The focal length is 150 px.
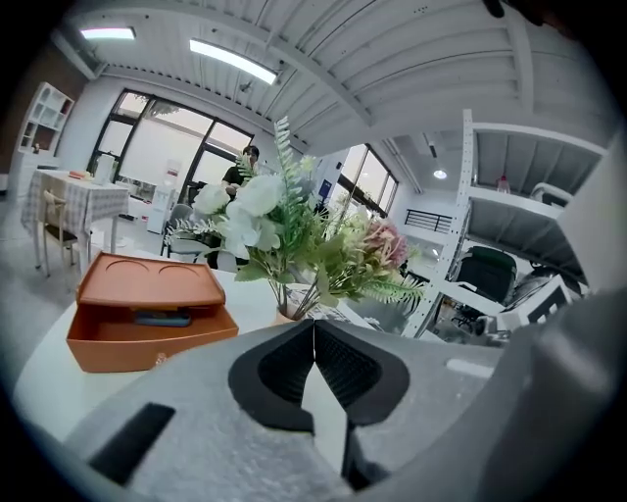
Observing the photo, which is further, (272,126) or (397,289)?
(272,126)

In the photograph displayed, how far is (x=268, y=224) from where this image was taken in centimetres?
12.1

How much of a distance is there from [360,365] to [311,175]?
0.437 ft

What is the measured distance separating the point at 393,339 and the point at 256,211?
0.13 metres

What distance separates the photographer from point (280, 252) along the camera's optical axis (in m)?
0.14

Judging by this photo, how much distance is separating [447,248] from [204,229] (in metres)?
0.72

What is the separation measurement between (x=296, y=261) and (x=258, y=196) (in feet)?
0.26

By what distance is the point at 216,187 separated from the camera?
0.13 m

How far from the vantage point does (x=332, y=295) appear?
18.1 centimetres

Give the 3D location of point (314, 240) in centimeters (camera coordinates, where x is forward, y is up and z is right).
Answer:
(16.0, 0.9, 0.2)

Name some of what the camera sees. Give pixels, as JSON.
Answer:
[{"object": "flowers", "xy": [295, 231]}]

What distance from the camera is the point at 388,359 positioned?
0.05 meters

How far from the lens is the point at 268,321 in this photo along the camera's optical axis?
32.9 cm

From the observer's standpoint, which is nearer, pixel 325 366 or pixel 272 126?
pixel 325 366

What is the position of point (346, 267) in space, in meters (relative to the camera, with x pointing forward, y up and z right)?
(0.171, -0.021, 0.039)

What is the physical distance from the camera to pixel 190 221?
0.14 metres

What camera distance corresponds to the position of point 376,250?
0.15 metres

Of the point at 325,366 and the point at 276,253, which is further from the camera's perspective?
the point at 276,253
